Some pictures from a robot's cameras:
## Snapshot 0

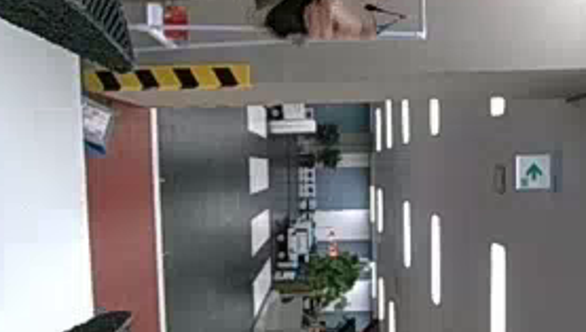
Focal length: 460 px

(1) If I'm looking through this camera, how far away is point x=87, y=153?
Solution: approximately 7.3 feet
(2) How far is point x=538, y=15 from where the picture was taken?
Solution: approximately 6.7 feet
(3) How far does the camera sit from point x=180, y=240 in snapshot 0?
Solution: approximately 12.2 feet
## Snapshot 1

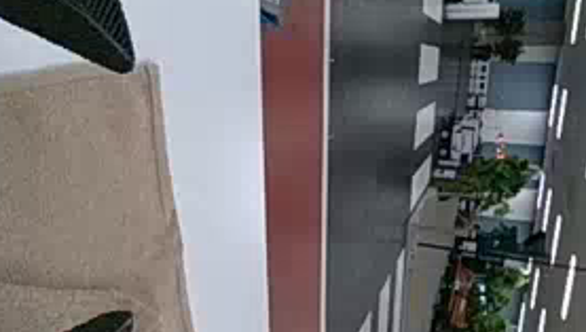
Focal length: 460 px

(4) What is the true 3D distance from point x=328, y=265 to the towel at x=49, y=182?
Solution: approximately 11.1 feet
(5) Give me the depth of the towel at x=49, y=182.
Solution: approximately 1.0 feet
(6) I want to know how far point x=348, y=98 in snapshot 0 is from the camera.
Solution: approximately 9.0 feet
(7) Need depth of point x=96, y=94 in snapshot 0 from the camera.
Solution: approximately 8.0 feet
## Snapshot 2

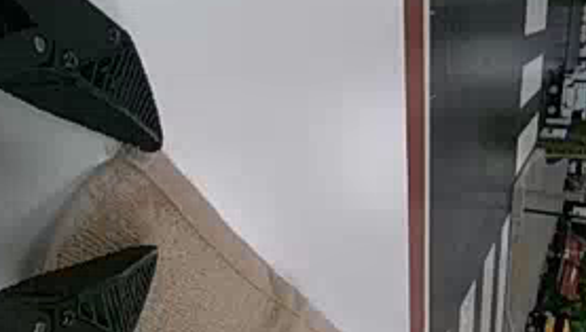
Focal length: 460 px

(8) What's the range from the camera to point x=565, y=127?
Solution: approximately 27.0 feet
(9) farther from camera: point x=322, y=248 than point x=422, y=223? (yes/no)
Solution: no
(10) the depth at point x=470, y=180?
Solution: approximately 13.6 feet
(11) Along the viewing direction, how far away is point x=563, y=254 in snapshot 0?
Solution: approximately 9.5 feet
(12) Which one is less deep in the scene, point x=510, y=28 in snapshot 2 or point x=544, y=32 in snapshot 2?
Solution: point x=510, y=28 in snapshot 2
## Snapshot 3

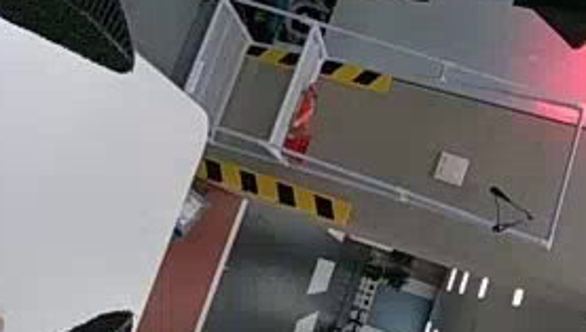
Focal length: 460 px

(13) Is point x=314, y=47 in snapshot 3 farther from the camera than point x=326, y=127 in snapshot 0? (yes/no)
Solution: no
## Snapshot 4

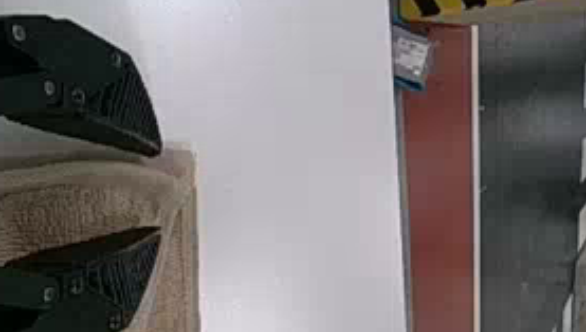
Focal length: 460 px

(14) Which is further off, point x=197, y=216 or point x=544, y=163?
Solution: point x=544, y=163
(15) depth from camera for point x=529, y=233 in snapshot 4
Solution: approximately 12.9 feet
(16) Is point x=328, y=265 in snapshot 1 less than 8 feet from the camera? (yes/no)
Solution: no
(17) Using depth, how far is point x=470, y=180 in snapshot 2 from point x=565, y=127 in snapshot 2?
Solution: approximately 17.7 feet
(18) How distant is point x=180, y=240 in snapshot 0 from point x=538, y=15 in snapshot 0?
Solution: approximately 9.6 feet
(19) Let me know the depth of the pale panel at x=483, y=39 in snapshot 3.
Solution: approximately 6.8 feet
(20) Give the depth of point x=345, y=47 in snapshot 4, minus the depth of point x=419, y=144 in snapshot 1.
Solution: -21.9 feet
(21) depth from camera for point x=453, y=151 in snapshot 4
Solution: approximately 8.5 feet
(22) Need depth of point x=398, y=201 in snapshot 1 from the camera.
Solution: approximately 19.4 feet
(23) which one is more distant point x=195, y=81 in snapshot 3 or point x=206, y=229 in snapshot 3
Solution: point x=206, y=229 in snapshot 3
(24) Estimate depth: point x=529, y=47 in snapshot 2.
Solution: approximately 20.1 feet
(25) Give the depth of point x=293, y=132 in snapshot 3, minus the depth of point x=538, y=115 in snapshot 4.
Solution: -6.5 feet
